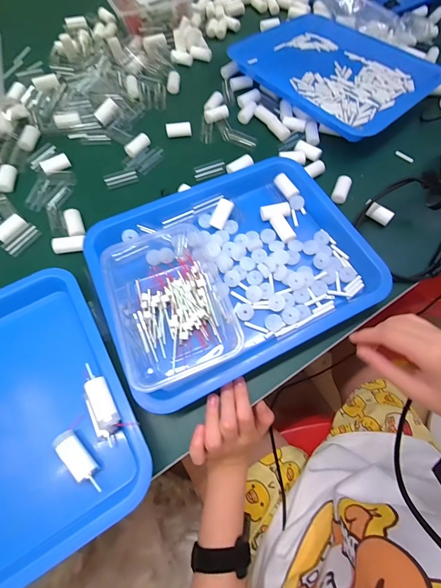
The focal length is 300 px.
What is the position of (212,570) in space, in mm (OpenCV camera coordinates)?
(-8, 303, 345)

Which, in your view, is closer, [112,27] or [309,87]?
[309,87]

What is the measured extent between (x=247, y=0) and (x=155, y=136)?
49.8 cm

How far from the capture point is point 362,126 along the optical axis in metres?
0.473

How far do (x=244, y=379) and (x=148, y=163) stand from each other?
1.204ft

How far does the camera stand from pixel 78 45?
1.934ft

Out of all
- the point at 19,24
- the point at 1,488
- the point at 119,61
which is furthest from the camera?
the point at 19,24

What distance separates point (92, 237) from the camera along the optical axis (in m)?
0.393

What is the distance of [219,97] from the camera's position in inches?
20.73

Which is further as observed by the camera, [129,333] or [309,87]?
[309,87]

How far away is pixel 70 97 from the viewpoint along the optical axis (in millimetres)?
538

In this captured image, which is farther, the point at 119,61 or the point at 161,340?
the point at 119,61

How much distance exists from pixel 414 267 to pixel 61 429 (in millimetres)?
537

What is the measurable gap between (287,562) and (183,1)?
99.1cm

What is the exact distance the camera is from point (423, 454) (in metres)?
0.499

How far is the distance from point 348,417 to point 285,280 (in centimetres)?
37.0

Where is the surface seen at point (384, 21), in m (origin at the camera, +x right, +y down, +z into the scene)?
(0.332, -0.555, 0.561)

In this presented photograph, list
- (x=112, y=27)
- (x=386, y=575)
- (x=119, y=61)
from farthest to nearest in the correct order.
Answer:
(x=112, y=27) → (x=119, y=61) → (x=386, y=575)

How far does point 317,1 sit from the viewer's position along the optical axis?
2.096 ft

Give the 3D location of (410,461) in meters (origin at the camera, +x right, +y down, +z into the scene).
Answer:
(0.318, 0.276, 0.497)

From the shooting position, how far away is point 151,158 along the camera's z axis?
477 millimetres

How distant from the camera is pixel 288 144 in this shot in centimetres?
47.8

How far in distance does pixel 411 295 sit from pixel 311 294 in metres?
0.378
